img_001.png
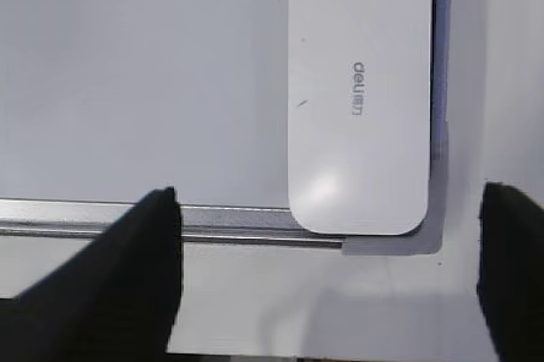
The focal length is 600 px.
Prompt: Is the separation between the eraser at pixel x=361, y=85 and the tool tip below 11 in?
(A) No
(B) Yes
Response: (B)

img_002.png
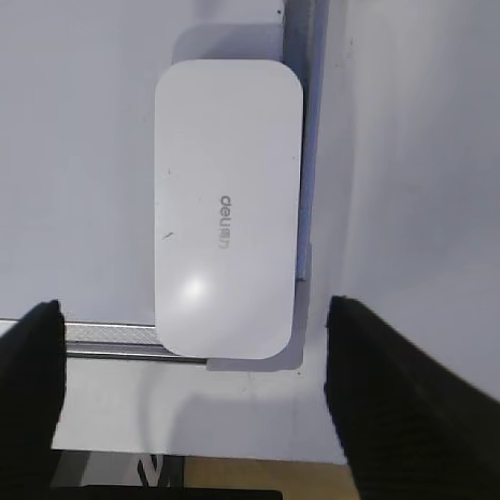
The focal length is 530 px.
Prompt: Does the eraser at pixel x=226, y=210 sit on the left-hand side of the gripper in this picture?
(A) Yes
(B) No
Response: (B)

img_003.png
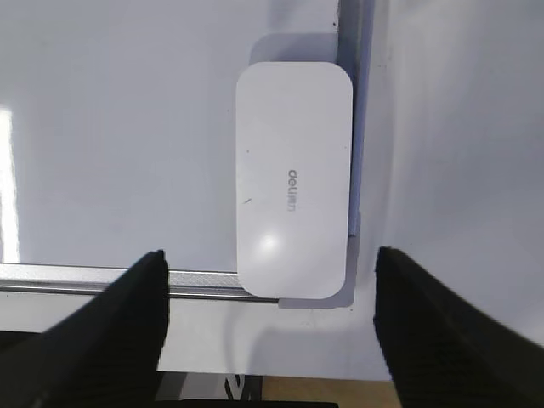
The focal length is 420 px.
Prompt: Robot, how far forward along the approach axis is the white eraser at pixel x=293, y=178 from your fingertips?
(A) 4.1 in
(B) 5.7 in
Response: (A)

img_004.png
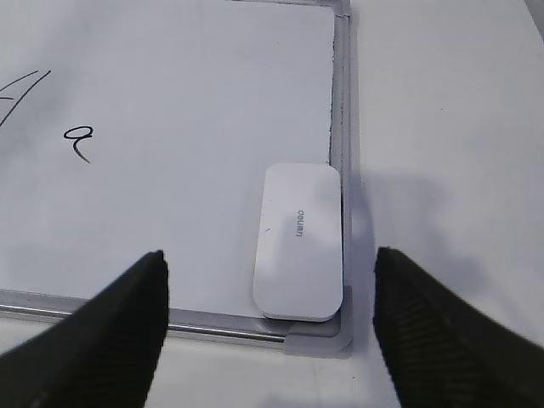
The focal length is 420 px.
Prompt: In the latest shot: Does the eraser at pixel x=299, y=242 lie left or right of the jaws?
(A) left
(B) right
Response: (B)

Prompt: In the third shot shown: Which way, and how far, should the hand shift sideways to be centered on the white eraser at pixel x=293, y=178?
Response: Right by 0.6 in.

